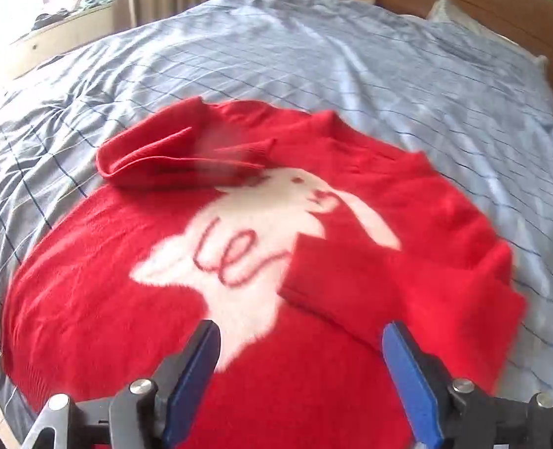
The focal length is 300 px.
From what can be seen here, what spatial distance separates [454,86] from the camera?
0.645m

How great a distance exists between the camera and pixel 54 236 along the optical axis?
23.3cm

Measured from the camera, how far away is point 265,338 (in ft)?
0.615

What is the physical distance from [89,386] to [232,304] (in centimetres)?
12.2

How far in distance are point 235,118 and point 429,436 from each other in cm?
38.2

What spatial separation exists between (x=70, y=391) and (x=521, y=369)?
0.365 m

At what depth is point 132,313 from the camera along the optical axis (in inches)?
7.57

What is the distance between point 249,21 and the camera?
81.7 cm

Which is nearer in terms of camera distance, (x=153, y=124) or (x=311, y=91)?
(x=153, y=124)

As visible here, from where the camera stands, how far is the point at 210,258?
9.03 inches

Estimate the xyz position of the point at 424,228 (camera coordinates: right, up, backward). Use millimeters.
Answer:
(144, -2, -271)

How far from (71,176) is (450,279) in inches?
15.90

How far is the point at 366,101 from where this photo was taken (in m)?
0.455

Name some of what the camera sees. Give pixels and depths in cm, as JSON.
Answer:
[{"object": "sweater", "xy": [109, 303], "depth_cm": 19.6}]

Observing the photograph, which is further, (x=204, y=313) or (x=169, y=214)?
(x=169, y=214)

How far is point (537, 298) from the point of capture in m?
0.227

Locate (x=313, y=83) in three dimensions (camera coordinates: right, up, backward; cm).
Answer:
(6.2, 25.1, -49.3)

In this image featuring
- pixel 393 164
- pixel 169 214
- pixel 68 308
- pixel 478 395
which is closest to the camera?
pixel 478 395
